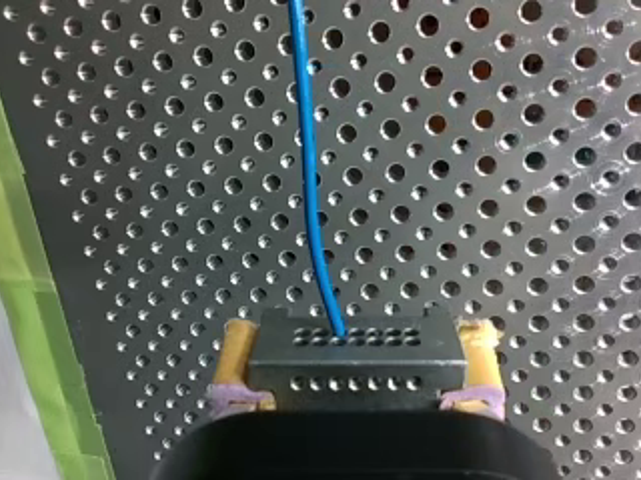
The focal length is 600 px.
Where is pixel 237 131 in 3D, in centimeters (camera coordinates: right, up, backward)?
(-3.9, 5.1, -28.5)

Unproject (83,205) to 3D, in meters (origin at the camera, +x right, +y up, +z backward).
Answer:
(-0.123, 0.018, -0.322)

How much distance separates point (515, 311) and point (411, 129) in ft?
0.335

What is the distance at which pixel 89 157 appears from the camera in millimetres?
310

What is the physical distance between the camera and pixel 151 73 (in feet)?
0.933

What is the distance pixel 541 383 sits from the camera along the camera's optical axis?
0.975 feet

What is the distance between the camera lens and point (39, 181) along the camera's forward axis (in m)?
0.323

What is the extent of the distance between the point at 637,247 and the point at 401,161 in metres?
0.111

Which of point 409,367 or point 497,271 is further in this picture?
point 497,271

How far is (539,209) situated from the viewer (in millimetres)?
266

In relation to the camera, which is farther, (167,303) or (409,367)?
(167,303)

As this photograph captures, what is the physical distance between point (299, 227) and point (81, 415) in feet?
0.661

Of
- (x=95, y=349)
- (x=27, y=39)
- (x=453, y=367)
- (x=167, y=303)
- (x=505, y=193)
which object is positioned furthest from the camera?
(x=95, y=349)

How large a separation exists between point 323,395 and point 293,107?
18.4 centimetres

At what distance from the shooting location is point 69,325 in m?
0.357

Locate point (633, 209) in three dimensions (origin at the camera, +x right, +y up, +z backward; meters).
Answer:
(0.135, 0.013, -0.254)

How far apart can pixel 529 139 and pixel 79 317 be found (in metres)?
0.263

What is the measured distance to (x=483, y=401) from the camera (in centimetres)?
11.2

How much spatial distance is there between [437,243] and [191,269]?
5.13 inches

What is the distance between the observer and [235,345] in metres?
0.126

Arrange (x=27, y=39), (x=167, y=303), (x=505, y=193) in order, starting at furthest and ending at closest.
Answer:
1. (x=167, y=303)
2. (x=27, y=39)
3. (x=505, y=193)

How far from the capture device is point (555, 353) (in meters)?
0.289
